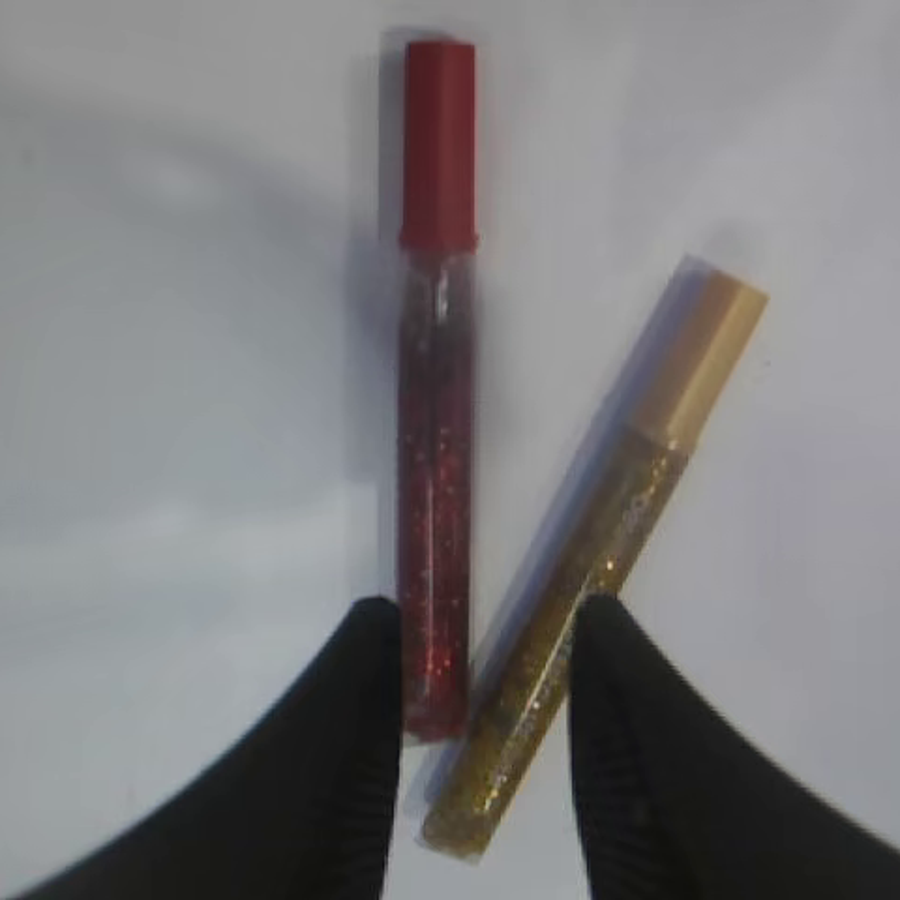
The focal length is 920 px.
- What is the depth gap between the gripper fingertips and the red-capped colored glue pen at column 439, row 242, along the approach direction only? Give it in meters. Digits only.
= 0.056
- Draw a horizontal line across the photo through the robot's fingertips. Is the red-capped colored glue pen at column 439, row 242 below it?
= no
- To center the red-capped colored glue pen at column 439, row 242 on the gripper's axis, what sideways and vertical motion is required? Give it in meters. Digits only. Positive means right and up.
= -0.008, 0.048
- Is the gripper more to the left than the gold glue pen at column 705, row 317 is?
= yes
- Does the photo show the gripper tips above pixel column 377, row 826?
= yes
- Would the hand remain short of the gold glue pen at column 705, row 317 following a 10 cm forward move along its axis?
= no
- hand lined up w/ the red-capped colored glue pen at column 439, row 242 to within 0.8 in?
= no
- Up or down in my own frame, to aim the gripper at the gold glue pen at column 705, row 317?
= up
